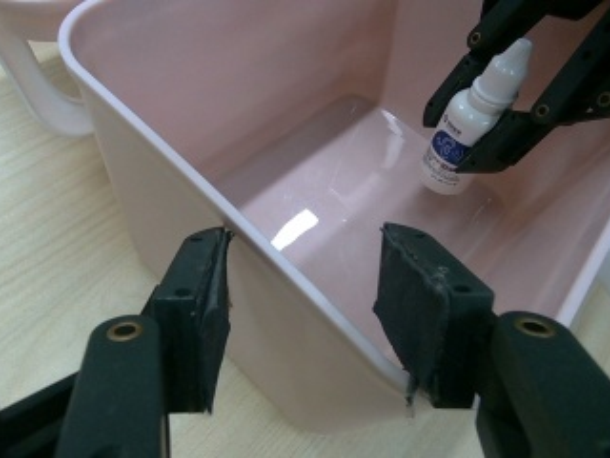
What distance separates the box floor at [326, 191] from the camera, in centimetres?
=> Close to 26.0cm.
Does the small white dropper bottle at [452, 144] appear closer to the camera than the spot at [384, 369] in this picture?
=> No
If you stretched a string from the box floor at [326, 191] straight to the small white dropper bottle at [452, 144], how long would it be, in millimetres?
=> Estimated: 77mm.
